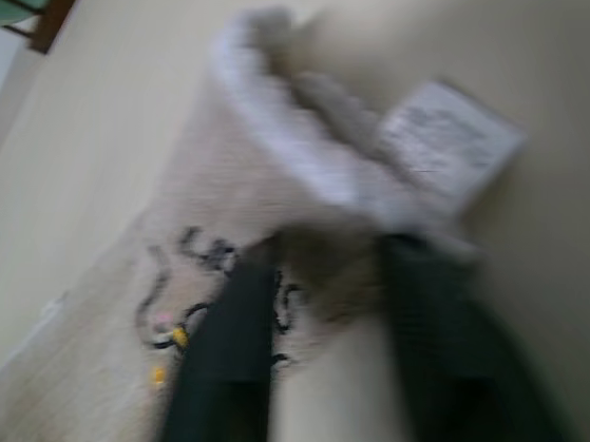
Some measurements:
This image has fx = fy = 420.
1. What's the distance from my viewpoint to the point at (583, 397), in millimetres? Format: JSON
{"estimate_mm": 73}
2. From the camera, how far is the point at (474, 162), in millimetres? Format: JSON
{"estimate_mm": 90}
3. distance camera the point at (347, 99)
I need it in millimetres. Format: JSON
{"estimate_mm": 108}
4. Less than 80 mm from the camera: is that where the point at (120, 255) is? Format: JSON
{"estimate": false}
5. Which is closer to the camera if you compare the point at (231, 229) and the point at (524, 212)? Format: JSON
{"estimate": "point at (524, 212)"}
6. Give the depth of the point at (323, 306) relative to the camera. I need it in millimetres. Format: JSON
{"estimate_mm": 98}
